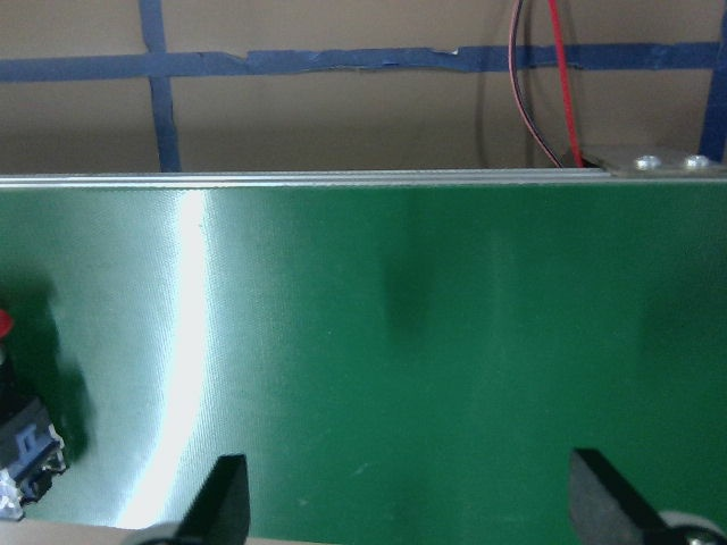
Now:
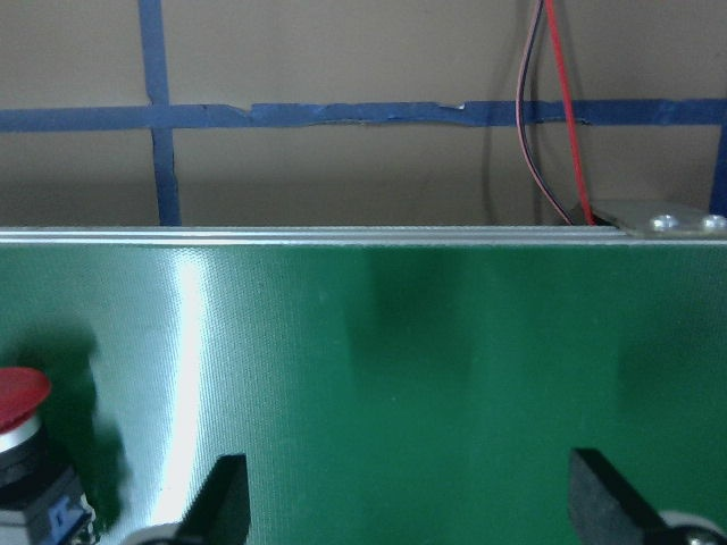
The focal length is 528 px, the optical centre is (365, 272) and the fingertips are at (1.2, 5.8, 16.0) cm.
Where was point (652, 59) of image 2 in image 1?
[645, 2]
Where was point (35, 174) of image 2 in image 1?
[36, 124]
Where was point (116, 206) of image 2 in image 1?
[117, 155]
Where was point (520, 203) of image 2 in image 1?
[513, 150]
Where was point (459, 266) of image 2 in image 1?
[451, 207]
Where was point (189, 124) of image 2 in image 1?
[186, 72]
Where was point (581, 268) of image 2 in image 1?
[571, 209]
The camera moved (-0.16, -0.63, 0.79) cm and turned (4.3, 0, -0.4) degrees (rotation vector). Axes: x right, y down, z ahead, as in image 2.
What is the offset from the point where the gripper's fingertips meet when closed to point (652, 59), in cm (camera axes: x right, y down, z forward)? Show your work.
Same point in image 1: (645, 2)
Lens distortion: small
With the camera's turn undone = (645, 2) rotated by (-4.3, 0, 0.4) degrees = (637, 52)
Disparity in x = 637 − 652 = -15 px
Pixels from centre = 637 − 365 = 272 px
Depth = (focal length × move right − pixels from centre × move ahead) / disparity = (528 × (-0.16) − 272 × 0.79) / (-15) = (-84.48 − 214.88) / (-15) = -299.36 / (-15) = 20.0 cm
Right of the camera = (x − centre x) × depth / focal length = (652 − 365) × 20.0 / 528 = 10.9 cm
Down from the camera = (y − centre y) × depth / focal length = (59 − 272) × 20.0 / 528 = -8.1 cm
From the fingertips = (right, down, depth) − fingertips = (10.9, -8.1, 20.0) − (1.2, 5.8, 16.0) = (9.7, -13.9, 4.0) cm
Between the fingers? no
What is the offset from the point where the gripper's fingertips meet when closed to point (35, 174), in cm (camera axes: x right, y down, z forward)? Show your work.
Same point in image 1: (36, 124)
Lens distortion: small
With the camera's turn undone = (36, 124) rotated by (-4.3, 0, 0.4) degrees = (43, 164)
Disparity in y = 164 − 174 = -10 px
Pixels from centre = 164 − 272 = -108 px
Depth = (focal length × move down − pixels from centre × move ahead) / disparity = (528 × (-0.63) − (-108) × 0.79) / (-10) = (-332.64 − (-85.32)) / (-10) = -247.32 / (-10) = 24.7 cm
Right of the camera = (x − centre x) × depth / focal length = (35 − 365) × 24.7 / 528 = -15.4 cm
Down from the camera = (y − centre y) × depth / focal length = (174 − 272) × 24.7 / 528 = -4.6 cm
From the fingertips = (right, down, depth) − fingertips = (-15.4, -4.6, 24.7) − (1.2, 5.8, 16.0) = (-16.6, -10.4, 8.7) cm
Between the fingers? no
